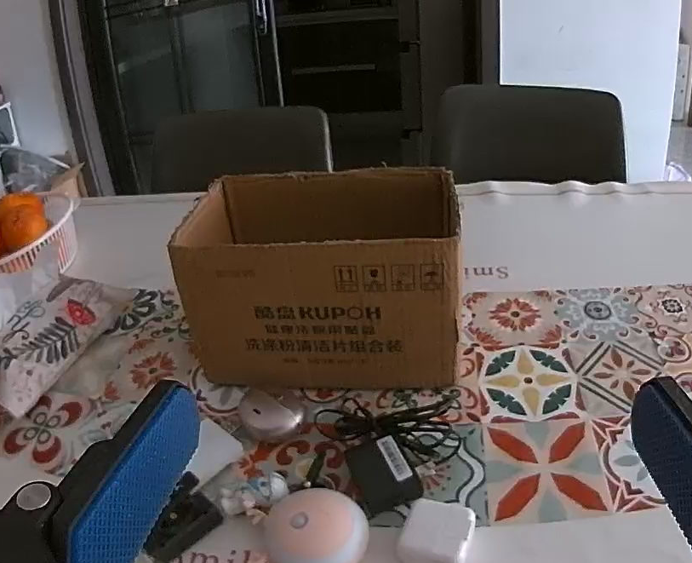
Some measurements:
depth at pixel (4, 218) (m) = 0.620
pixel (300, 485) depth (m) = 0.376
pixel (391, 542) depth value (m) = 0.337
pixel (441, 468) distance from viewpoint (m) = 0.386
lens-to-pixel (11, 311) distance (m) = 0.489
